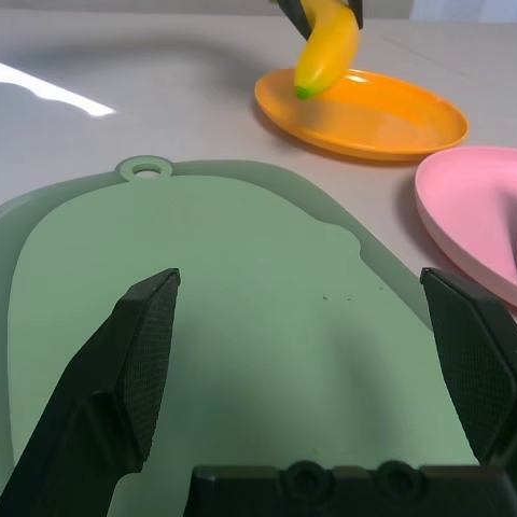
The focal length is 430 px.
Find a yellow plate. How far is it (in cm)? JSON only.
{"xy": [375, 115], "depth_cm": 42.6}
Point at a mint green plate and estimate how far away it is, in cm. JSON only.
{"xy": [304, 360], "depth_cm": 19.5}
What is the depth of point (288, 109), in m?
0.40
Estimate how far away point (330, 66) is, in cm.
30.2
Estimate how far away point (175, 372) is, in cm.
18.3
